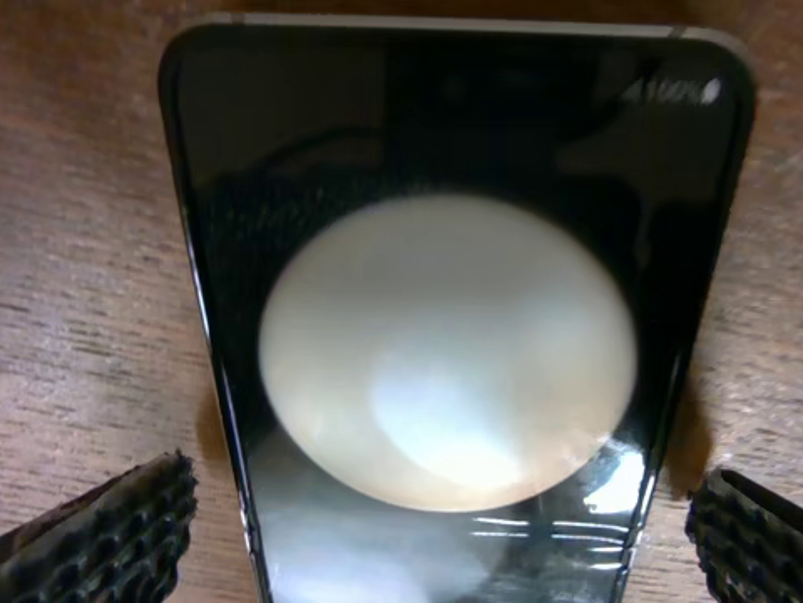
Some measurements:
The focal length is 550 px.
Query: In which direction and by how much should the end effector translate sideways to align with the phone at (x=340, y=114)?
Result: 13 mm left.
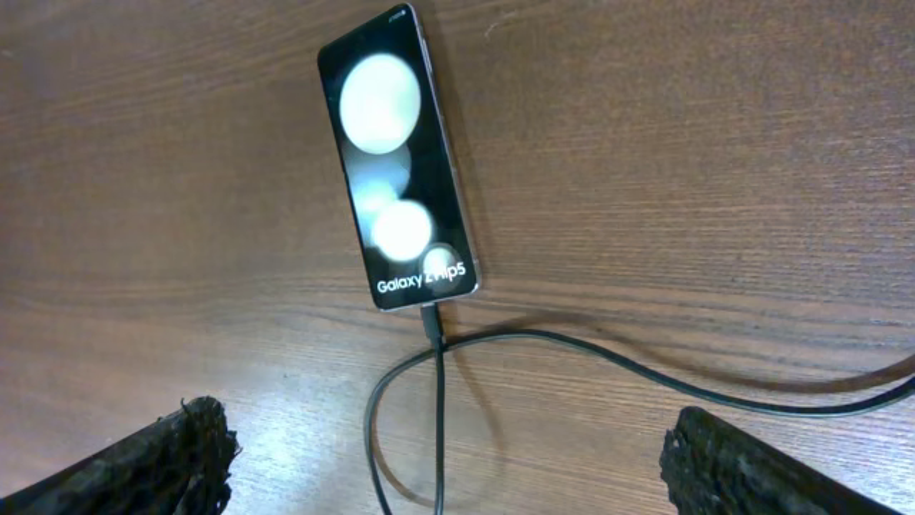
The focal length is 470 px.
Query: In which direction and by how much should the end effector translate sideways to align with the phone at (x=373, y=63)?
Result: 47 mm left.
